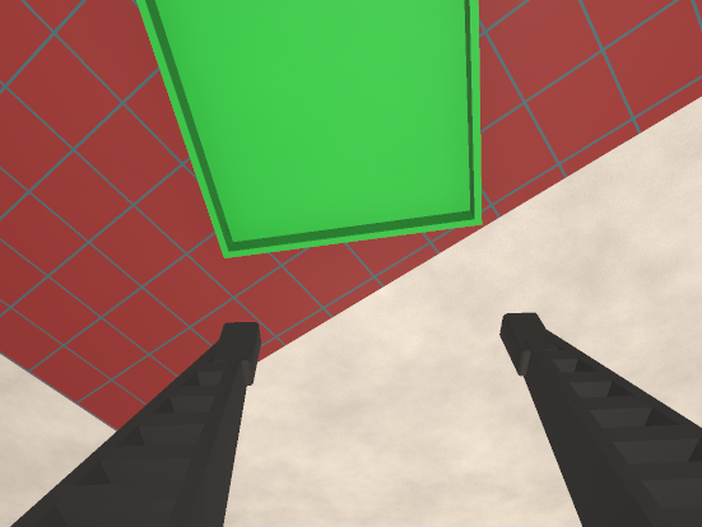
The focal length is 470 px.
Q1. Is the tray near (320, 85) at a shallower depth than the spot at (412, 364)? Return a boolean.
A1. True

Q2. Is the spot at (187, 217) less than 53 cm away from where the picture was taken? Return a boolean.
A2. True

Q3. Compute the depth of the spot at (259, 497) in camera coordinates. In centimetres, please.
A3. 36.7 cm.

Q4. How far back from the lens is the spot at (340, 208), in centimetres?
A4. 23.2 cm.

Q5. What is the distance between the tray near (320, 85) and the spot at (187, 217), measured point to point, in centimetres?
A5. 9.6 cm.

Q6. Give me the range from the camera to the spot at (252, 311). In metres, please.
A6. 0.270 m.

